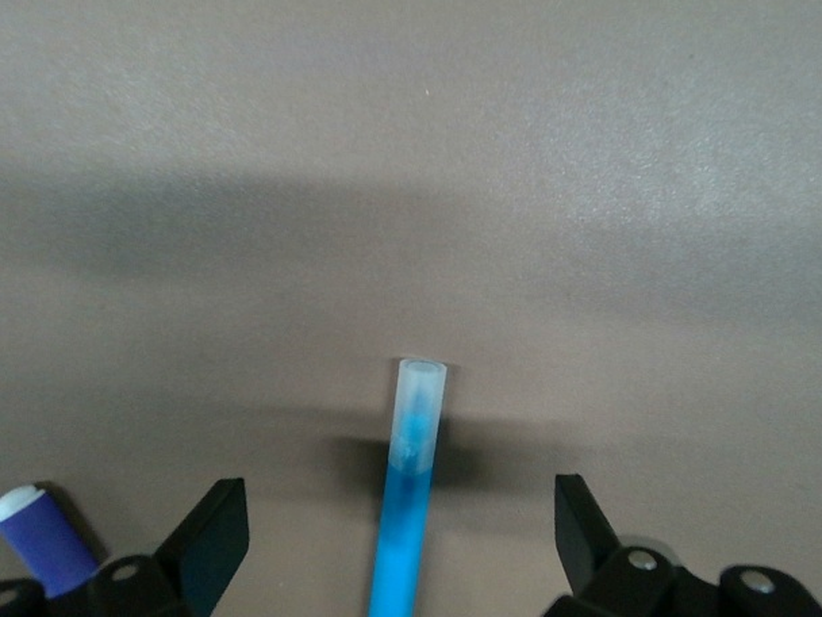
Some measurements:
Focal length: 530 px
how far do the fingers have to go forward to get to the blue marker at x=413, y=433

0.9cm.

